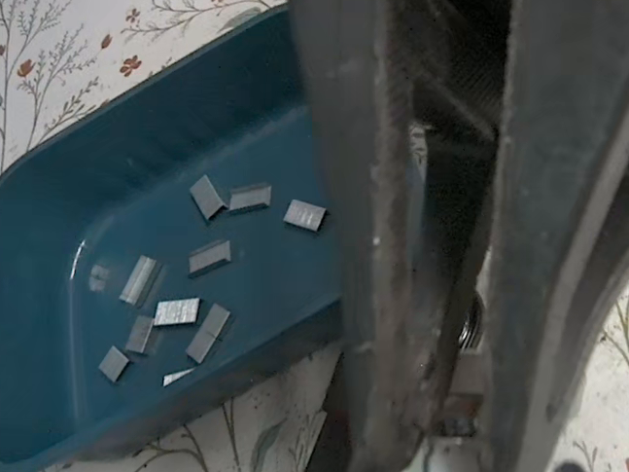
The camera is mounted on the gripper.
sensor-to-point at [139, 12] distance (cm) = 52
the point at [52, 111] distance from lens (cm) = 53
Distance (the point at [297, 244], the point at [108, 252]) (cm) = 13
